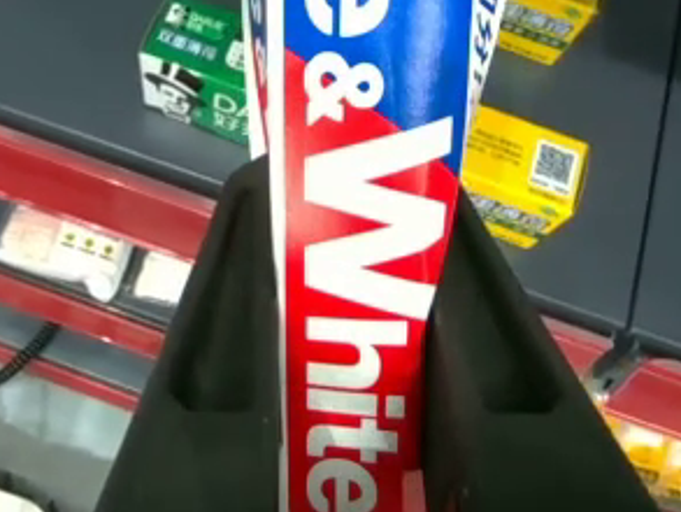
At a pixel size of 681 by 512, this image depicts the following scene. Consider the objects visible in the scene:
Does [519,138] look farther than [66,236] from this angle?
No

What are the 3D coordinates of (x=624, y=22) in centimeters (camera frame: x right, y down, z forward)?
(14.4, -12.0, 39.2)

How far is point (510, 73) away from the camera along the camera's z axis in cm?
37.4

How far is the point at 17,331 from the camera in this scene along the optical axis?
1.079m

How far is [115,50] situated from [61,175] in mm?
66

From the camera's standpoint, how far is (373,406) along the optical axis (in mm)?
97

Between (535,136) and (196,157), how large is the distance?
0.147 meters

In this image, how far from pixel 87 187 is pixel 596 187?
0.237 m

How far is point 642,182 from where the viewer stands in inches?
14.50

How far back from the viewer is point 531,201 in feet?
1.013

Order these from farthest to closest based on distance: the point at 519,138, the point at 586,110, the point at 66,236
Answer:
1. the point at 66,236
2. the point at 586,110
3. the point at 519,138

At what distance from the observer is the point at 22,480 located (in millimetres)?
1133

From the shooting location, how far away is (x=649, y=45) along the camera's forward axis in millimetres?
391

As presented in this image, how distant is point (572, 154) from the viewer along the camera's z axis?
1.030 feet

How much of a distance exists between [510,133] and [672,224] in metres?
0.105

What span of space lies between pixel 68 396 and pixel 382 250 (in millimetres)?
1179

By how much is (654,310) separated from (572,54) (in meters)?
0.130

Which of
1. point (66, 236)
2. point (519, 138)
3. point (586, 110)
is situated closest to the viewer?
point (519, 138)

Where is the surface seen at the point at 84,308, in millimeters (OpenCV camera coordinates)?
(-249, 51, 717)

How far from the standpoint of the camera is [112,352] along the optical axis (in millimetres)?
1100

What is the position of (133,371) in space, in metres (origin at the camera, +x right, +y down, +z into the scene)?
(-0.306, 0.169, 1.097)

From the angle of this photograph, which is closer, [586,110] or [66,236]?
[586,110]
